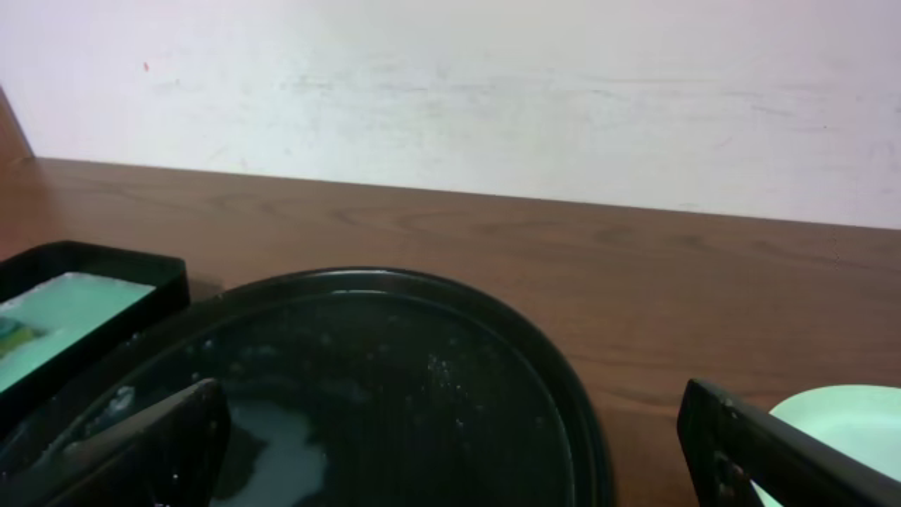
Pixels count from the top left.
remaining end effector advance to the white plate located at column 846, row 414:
14 cm
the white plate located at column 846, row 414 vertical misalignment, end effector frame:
down 13 cm
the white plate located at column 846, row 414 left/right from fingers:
right 24 cm
